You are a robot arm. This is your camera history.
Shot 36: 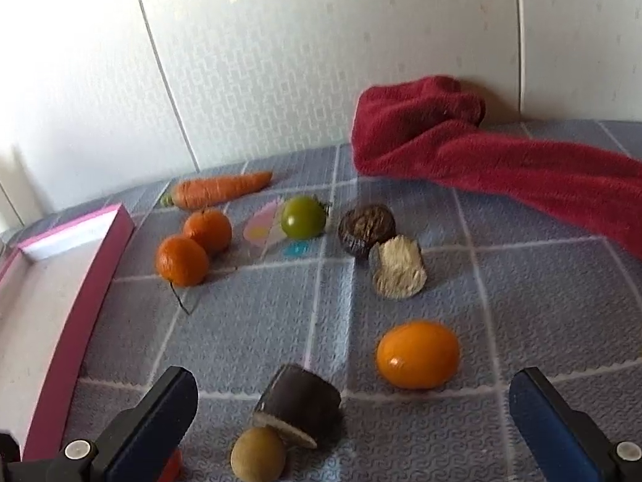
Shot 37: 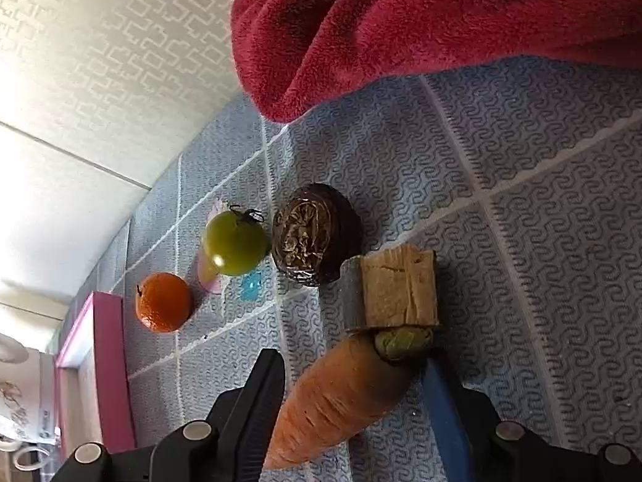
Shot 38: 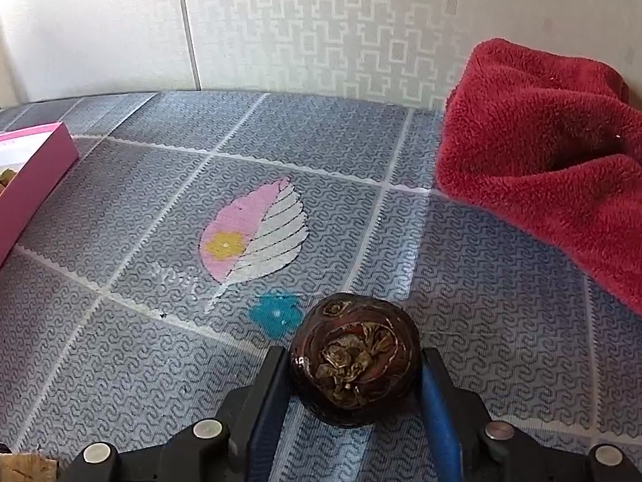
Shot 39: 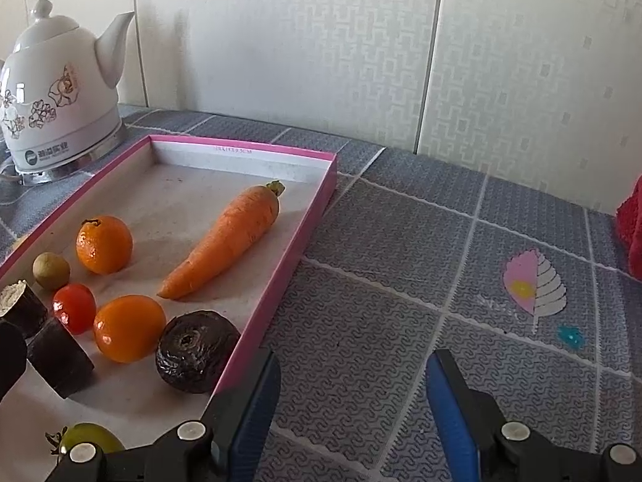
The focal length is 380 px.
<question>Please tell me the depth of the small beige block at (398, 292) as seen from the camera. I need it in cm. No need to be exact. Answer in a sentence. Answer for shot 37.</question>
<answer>The distance between the lens and the small beige block at (398, 292) is 12 cm.</answer>
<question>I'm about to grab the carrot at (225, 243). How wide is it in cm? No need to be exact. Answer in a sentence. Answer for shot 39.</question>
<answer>The carrot at (225, 243) has a width of 3 cm.</answer>
